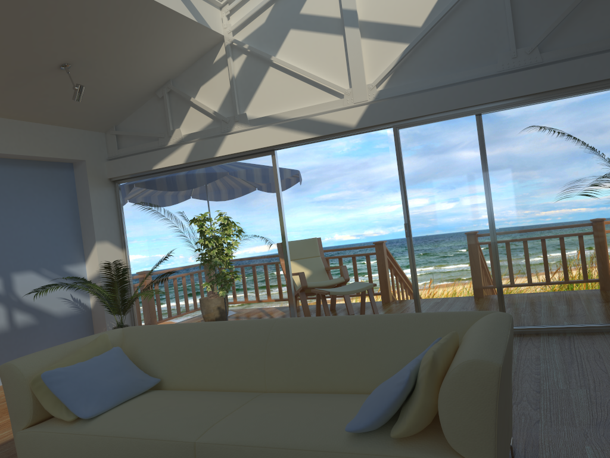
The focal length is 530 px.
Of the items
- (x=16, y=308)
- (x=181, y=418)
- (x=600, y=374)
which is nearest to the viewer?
(x=181, y=418)

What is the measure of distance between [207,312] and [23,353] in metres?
1.87

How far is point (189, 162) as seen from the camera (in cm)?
581

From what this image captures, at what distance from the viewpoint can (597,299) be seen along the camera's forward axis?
430 cm

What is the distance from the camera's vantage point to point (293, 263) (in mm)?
6984

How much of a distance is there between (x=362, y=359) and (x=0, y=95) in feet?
13.8

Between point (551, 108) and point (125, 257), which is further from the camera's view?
point (125, 257)

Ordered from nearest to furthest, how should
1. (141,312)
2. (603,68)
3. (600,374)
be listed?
(600,374)
(603,68)
(141,312)

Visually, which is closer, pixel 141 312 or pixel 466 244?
pixel 466 244

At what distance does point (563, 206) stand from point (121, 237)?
15.8 ft

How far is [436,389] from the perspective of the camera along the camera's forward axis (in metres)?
1.81

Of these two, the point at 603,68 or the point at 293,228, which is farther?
the point at 293,228

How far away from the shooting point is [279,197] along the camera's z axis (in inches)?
216

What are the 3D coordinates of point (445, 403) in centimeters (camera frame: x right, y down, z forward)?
(47, 58, 176)

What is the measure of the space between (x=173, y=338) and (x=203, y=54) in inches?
145

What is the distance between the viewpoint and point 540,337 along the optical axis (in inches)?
171

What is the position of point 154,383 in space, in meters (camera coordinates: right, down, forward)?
(-0.83, 0.85, 2.92)

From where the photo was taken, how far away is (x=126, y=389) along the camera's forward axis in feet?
8.98

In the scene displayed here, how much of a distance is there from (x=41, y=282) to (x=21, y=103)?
183 centimetres

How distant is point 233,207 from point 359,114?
67.8 inches

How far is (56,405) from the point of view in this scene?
258 cm

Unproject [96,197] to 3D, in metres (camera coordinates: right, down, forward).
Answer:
(-2.41, -0.36, 6.09)

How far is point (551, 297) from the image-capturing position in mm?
4445
